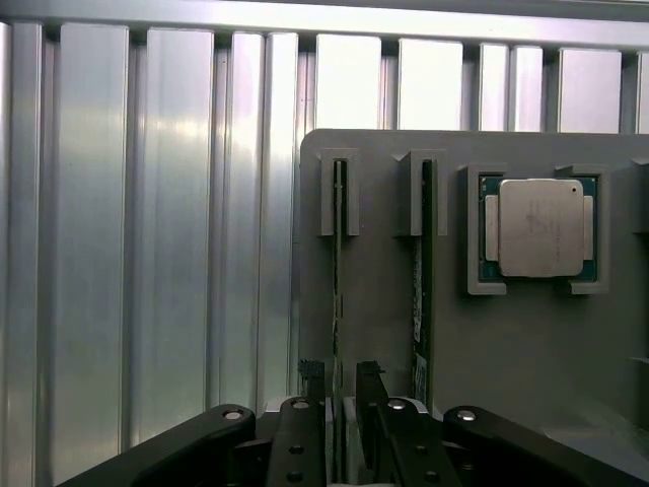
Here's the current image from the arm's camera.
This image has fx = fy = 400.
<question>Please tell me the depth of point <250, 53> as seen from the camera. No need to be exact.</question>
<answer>Approx. 189 mm</answer>
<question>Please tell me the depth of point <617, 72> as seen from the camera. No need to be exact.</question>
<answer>Approx. 195 mm</answer>
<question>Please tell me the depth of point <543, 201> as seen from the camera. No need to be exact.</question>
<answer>Approx. 172 mm</answer>
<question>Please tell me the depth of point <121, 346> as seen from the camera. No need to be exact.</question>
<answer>Approx. 187 mm</answer>
